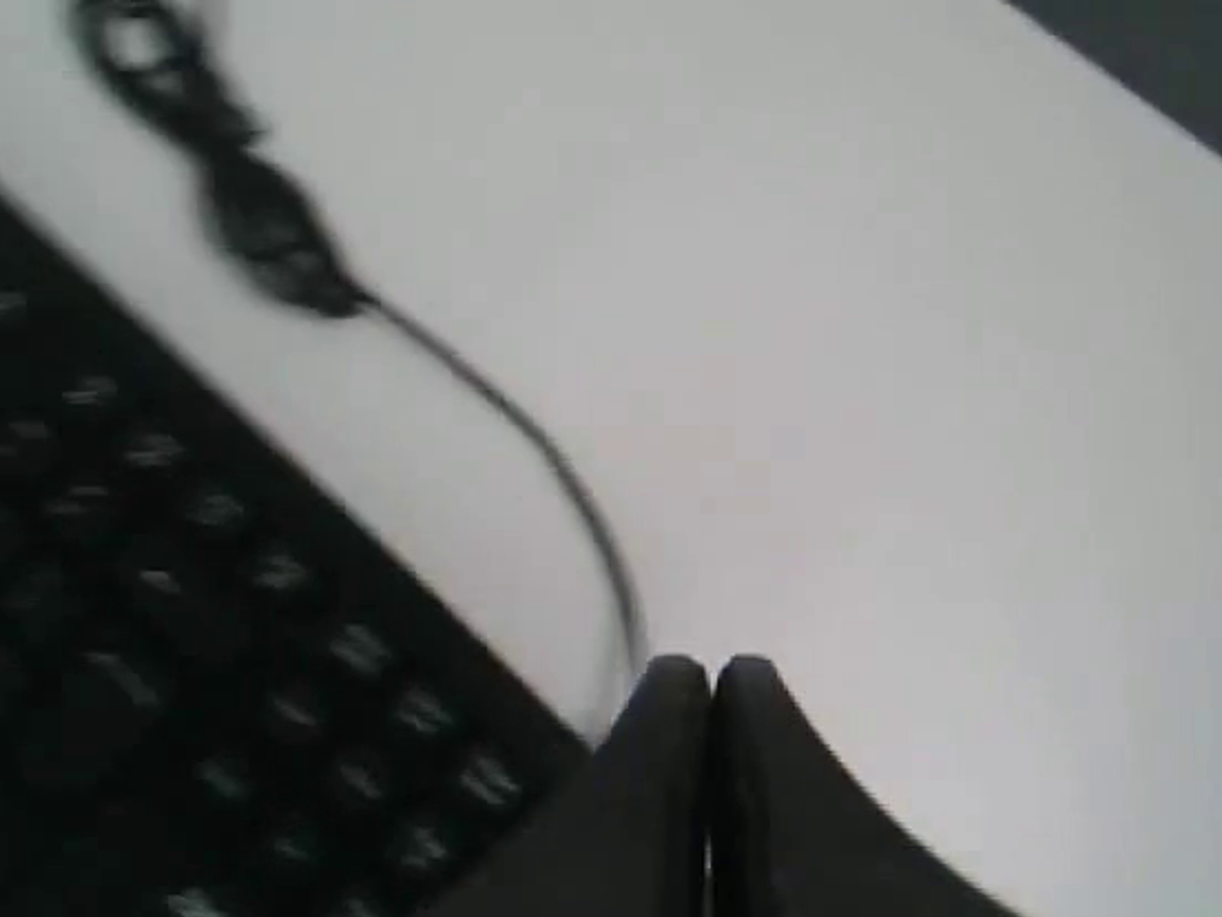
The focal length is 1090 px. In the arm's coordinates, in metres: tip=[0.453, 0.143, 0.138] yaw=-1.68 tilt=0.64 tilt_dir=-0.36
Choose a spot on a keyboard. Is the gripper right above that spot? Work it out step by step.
Keyboard: at (260, 747)
Where the gripper would land: (588, 781)
Gap right in the image ≈ -0.069 m
Gap up in the image ≈ 0.007 m
Image right, in the arm's axes = (cos(yaw), sin(yaw)) = (cos(-1.68), sin(-1.68)) = (-0.109, -0.994)
Image up, in the arm's axes = (-sin(yaw), cos(yaw)) = (0.994, -0.109)
Move = gap right × image right + gap up × image up = -0.069 × (-0.109, -0.994) + 0.007 × (0.994, -0.109) = (0.014, 0.068) m
Goal = tip + move = (0.453, 0.143) + (0.014, 0.068) = (0.467, 0.211) m
Distance to move = √(0.014² + 0.068²) = 0.069 m
Lined up (within 0.02 m)? 0.069 ≥ 0.02, so no
